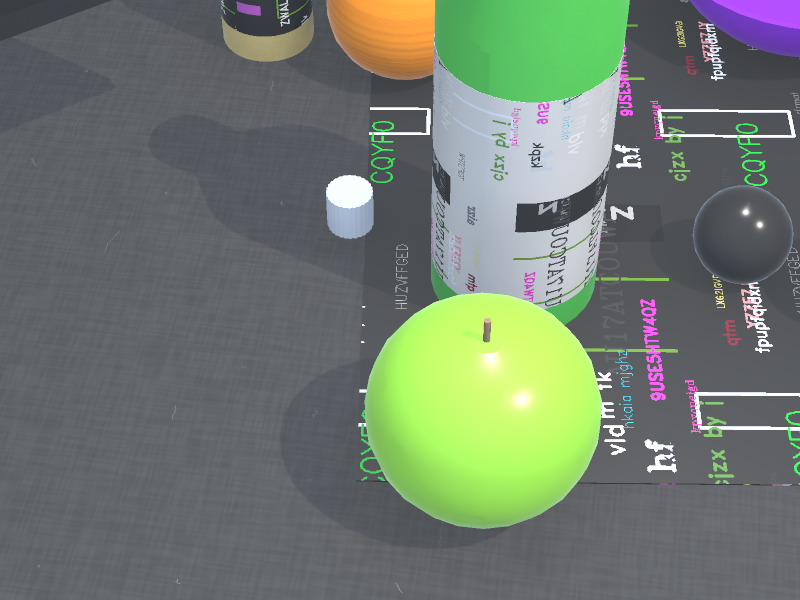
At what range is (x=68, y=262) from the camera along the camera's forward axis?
703mm

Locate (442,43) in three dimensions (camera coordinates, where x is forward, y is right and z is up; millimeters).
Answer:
(588, 15, 89)

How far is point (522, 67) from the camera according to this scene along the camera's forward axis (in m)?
0.569

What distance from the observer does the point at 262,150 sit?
74.7cm

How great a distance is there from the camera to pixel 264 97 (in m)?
0.770

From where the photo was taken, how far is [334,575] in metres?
0.602

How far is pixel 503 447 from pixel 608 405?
0.333 feet

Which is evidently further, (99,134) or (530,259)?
(99,134)

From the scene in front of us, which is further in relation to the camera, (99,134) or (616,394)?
(99,134)

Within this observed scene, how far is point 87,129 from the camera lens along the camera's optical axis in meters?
0.756

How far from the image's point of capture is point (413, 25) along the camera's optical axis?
0.731 m

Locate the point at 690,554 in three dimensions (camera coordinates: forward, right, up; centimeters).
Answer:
(60.7, 10.4, -9.1)

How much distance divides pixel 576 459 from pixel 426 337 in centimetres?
6.6

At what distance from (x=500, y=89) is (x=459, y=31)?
0.024 metres

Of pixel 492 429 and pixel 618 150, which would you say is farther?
pixel 618 150

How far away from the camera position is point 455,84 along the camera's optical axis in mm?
592

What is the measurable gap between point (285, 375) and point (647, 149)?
0.654 ft
